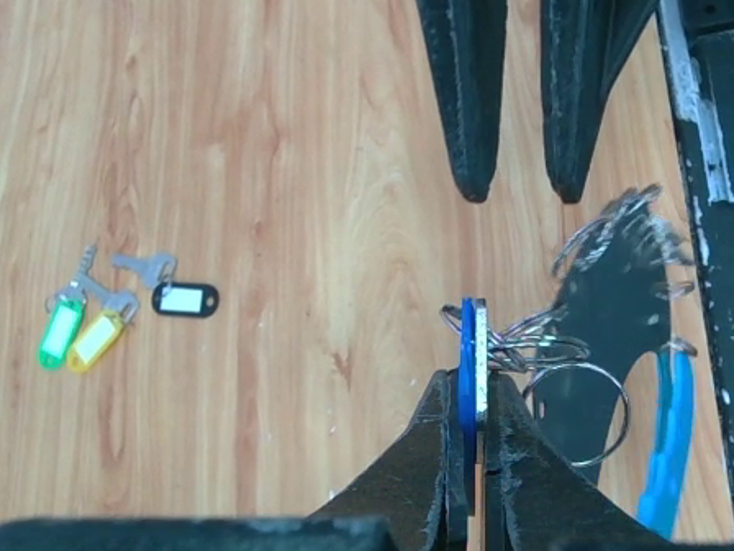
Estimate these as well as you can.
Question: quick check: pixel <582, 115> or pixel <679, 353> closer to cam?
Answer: pixel <582, 115>

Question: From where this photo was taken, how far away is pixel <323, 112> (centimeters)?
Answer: 47.5

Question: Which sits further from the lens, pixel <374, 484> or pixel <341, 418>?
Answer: pixel <341, 418>

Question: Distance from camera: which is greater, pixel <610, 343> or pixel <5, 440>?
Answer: pixel <5, 440>

